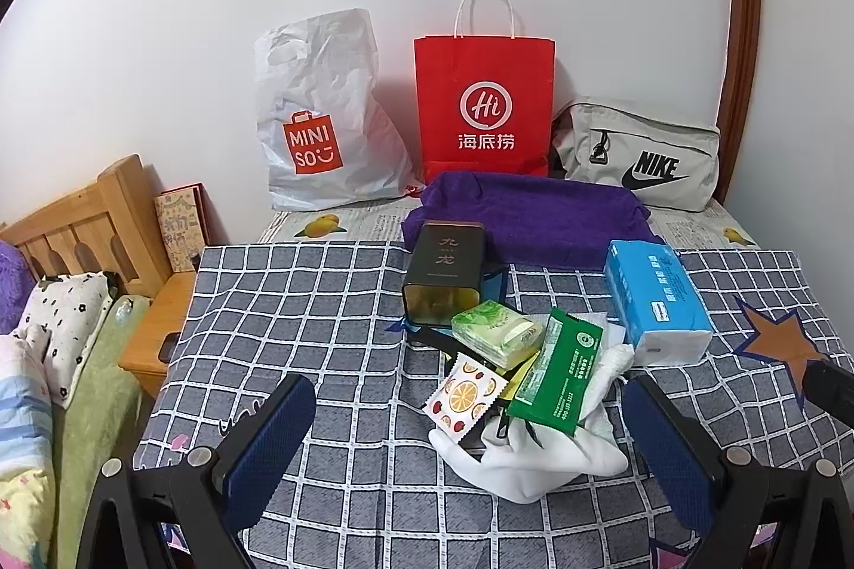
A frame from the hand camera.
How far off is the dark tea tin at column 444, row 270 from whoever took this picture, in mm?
About 376 millimetres from the camera.
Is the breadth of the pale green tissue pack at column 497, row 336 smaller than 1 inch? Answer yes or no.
No.
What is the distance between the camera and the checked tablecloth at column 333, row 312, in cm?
41.1 centimetres from the camera.
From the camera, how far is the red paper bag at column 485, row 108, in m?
0.569 metres from the camera.
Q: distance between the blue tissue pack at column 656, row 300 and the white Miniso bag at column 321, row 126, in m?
roughly 0.498 metres
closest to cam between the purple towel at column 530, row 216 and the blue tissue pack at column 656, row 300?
The blue tissue pack is the nearer one.
